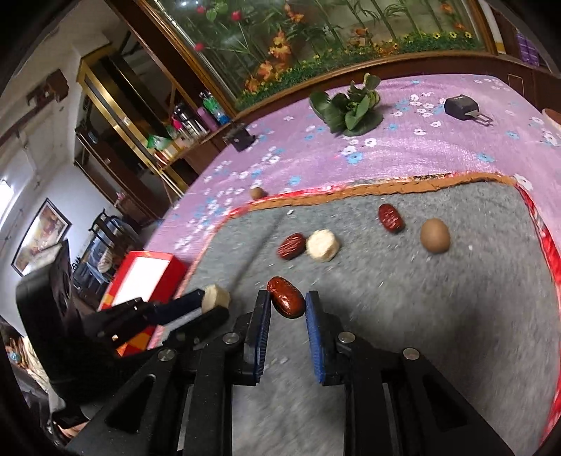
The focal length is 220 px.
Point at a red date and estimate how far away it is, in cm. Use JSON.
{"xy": [285, 297], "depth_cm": 11.7}
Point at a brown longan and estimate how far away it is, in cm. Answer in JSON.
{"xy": [435, 235], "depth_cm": 12.3}
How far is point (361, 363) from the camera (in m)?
0.061
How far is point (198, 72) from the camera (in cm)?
108.5
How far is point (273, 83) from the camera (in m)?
1.113
